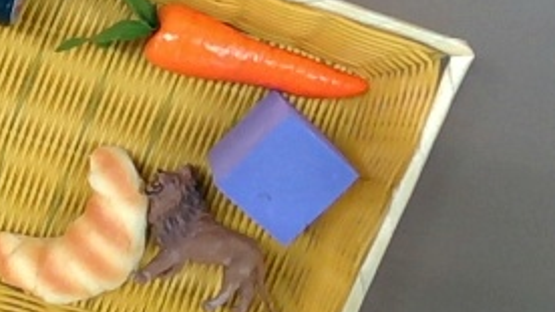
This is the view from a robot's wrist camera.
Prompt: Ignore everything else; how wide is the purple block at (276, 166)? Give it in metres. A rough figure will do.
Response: 0.08 m

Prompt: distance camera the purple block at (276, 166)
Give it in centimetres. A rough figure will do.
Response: 45 cm

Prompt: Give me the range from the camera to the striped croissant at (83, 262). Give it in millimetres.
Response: 493 mm

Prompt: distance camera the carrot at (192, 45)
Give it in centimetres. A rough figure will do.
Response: 47 cm

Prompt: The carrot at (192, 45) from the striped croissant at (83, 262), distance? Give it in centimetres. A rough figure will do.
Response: 15 cm

